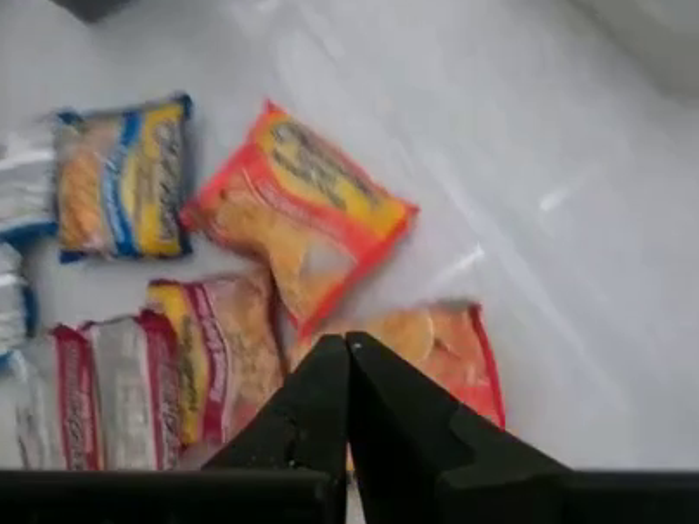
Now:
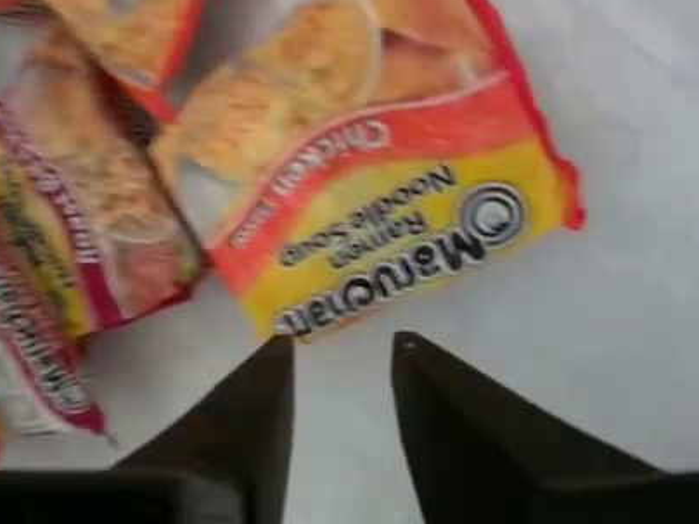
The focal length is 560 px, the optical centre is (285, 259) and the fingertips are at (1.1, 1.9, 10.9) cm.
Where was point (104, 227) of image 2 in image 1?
[238, 382]
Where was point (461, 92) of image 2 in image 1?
[466, 383]
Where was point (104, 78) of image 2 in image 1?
[273, 303]
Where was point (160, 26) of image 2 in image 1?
[318, 293]
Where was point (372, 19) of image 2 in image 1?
[431, 332]
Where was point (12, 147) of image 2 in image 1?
[200, 316]
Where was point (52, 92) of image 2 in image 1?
[241, 298]
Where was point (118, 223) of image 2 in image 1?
[247, 383]
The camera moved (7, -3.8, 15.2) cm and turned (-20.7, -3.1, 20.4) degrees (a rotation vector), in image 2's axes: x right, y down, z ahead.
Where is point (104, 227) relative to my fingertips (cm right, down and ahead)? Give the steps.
Same point in image 1: (238, 382)
Lens distortion: small
Without the rotation = (238, 382) rotated by (20.7, 3.1, -20.4) degrees = (278, 185)
Disparity in x = 278 - 104 = 174 px
Pixels from centre = 278 - 285 = -7 px
Depth = (focal length * move right - pixels from centre * move ahead) / disparity = (560 * 7 - (-7) * 15.2) / 174 = (3920 - (-106.4)) / 174 = 4026.4 / 174 = 23.1 cm
Right of the camera = (x - centre x) * depth / focal length = (104 - 285) * 23.1 / 560 = -7.5 cm
Down from the camera = (y - centre y) * depth / focal length = (227 - 259) * 23.1 / 560 = -1.3 cm
From the fingertips = (right, down, depth) - fingertips = (-7.5, -1.3, 23.1) - (1.1, 1.9, 10.9) = (-8.6, -3.2, 12.2) cm
Is that point where the fingertips would close? no
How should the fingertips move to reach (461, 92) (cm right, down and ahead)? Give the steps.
Same point in image 1: (466, 383)
Lens distortion: small, but the point shifts too little to triangulate reliably
Estimated depth ≈ 17.9 cm
Right of the camera = (x - centre x) * depth / focal length = (461 - 285) * 17.9 / 560 = 5.6 cm
Down from the camera = (y - centre y) * depth / focal length = (92 - 259) * 17.9 / 560 = -5.3 cm
From the fingertips = (right, down, depth) - fingertips = (5.6, -5.3, 17.9) - (1.1, 1.9, 10.9) = (4.5, -7.2, 7.0) cm
Is that point where the fingertips would close? no
